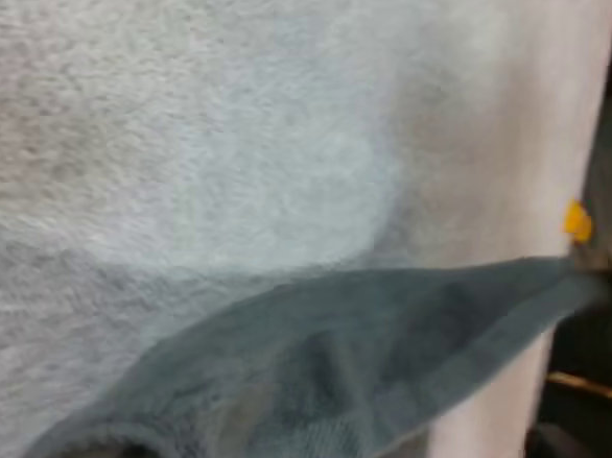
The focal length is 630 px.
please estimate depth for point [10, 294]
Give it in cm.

15.7 cm

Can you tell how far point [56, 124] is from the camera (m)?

0.157 m

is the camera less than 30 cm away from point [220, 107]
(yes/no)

yes

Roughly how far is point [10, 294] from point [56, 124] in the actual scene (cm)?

4.3 cm

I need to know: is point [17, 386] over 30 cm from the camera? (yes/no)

no

